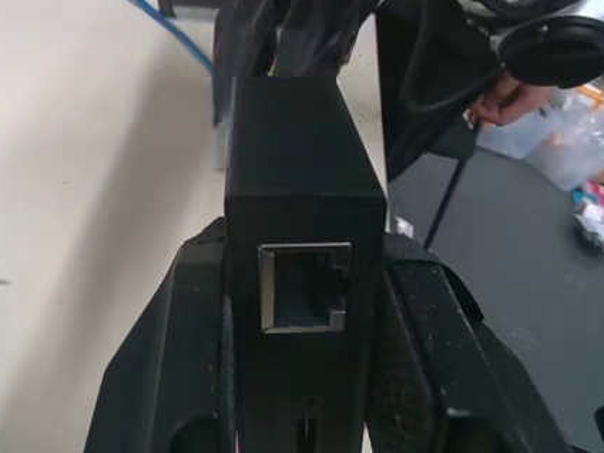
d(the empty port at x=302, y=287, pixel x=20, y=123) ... 23 cm.
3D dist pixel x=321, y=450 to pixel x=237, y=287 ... 3 cm.
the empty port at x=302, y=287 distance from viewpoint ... 7 cm.
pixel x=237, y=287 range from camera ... 7 cm.
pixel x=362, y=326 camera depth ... 8 cm.
